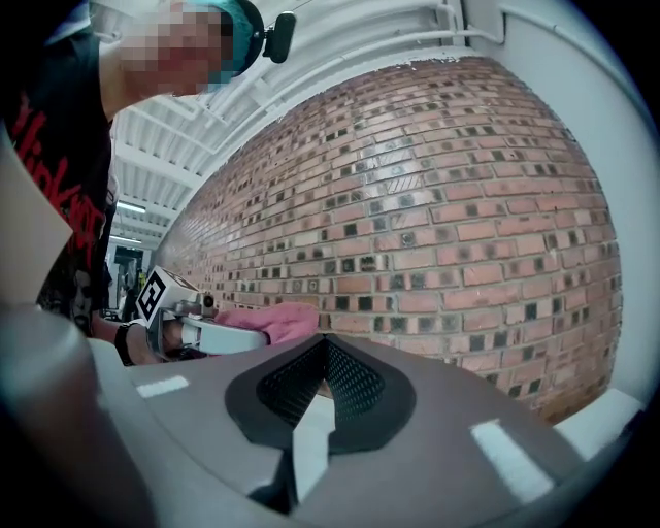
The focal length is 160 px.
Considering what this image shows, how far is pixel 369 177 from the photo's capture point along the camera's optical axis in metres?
0.513

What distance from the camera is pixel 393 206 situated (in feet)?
1.508

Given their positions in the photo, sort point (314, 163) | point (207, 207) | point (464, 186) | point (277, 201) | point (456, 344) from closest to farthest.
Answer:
point (456, 344)
point (464, 186)
point (314, 163)
point (277, 201)
point (207, 207)

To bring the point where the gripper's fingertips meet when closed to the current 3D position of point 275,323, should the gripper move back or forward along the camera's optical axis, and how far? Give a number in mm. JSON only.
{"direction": "forward", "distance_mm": 57}

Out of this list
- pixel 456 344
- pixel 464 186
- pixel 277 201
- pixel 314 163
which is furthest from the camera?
pixel 277 201

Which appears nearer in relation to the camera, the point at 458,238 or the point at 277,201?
the point at 458,238

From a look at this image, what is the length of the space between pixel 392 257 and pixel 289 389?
438 millimetres

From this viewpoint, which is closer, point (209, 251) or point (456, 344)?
point (456, 344)

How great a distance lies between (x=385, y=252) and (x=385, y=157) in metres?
0.357

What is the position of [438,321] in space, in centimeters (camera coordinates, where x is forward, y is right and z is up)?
(35.3, 30.0, -16.8)

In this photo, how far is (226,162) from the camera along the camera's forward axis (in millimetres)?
1274

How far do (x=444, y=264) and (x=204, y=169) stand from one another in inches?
120.19

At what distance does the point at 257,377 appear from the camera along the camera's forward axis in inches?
2.09

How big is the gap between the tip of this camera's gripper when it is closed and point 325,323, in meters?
0.438

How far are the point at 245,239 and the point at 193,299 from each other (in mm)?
705

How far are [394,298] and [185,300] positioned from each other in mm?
467

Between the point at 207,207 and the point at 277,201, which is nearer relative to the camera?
the point at 277,201

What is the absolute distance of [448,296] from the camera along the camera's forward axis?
1.156 ft

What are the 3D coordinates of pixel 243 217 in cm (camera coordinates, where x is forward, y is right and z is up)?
(86.2, -50.9, 25.7)

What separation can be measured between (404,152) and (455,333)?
0.603 meters

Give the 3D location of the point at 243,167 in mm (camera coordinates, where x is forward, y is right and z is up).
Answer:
(1012, -645, 706)

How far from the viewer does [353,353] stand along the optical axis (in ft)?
0.251

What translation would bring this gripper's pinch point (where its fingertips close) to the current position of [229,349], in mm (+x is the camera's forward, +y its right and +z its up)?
(27, -96, -41)

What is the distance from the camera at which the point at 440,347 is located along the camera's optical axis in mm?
337

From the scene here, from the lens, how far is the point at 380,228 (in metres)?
0.472

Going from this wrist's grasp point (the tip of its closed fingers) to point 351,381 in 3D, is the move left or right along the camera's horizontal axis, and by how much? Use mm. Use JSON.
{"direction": "right", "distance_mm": 20}

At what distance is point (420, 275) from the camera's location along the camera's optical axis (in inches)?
15.62
